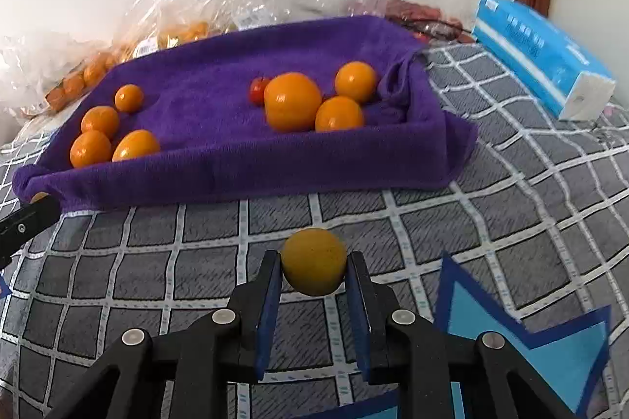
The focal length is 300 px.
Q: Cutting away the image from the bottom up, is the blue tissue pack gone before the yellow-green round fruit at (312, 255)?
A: no
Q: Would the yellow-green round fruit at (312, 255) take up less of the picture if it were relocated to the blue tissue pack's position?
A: yes
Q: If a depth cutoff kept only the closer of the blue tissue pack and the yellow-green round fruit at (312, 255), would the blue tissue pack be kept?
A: no
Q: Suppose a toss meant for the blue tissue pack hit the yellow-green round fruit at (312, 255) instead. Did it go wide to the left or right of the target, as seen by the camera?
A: left
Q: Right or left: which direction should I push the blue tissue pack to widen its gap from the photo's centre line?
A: right
